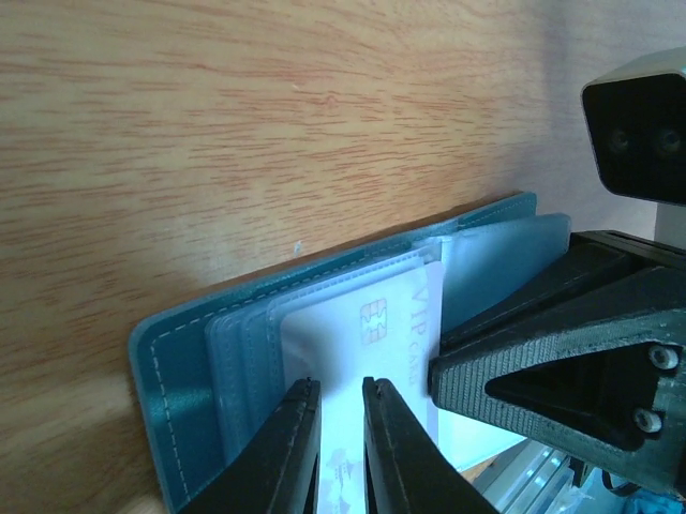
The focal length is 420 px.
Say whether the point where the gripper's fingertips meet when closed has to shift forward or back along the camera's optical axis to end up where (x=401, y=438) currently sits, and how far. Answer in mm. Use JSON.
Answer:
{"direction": "back", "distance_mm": 29}

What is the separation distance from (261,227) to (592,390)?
121mm

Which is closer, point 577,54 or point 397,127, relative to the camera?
point 397,127

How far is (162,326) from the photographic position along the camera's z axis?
77 millimetres

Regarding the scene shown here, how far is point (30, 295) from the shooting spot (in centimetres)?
6.3

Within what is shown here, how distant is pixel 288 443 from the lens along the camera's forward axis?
6.5 centimetres

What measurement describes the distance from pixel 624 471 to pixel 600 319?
50mm

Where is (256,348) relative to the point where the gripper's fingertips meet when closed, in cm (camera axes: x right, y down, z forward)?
(-1.8, -1.4, -0.6)

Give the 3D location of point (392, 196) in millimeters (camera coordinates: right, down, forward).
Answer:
(14, -16, 114)

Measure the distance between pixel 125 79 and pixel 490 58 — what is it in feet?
0.360

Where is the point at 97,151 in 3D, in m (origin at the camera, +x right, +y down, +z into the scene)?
(-0.037, -0.016, 0.064)

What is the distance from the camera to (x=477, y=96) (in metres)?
0.131

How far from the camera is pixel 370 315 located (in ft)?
0.352

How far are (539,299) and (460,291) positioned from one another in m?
0.027

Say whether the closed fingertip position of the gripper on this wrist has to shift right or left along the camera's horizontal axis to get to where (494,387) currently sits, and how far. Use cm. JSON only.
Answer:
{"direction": "right", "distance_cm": 4.8}

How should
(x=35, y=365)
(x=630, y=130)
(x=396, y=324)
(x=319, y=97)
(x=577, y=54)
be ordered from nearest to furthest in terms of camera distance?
(x=35, y=365) < (x=319, y=97) < (x=396, y=324) < (x=630, y=130) < (x=577, y=54)

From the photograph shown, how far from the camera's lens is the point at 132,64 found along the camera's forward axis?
65 millimetres

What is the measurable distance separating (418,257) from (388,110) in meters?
0.040

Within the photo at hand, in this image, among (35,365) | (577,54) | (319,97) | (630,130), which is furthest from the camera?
(577,54)

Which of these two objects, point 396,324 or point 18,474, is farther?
point 396,324

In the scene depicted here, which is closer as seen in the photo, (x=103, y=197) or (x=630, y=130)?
(x=103, y=197)

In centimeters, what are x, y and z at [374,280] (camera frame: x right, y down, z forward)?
(0.9, 0.7, 10.7)

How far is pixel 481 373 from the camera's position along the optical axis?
0.122 meters

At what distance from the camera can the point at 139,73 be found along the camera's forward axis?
66mm

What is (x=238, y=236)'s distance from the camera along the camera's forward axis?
0.278 feet

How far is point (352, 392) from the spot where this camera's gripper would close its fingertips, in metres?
0.014

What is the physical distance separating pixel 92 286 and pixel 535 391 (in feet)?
0.429
